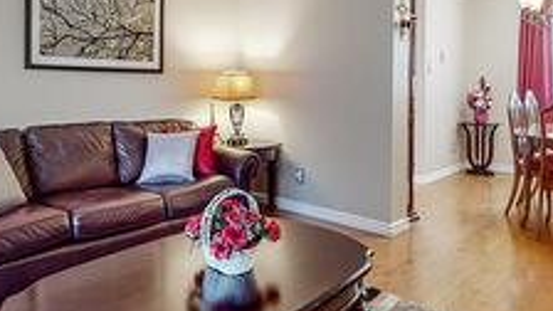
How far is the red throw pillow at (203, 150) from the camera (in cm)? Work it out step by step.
Edge pixels: (205, 126), (203, 176)
Physical size: about 36.0 cm
Size in the image = sqrt((205 - 203)^2 + (176 - 126)^2) = 50 px
Focal length: about 500 px
Distance = focal length * physical size / size in the image = 500 * 36.0 / 50 = 360.0 cm
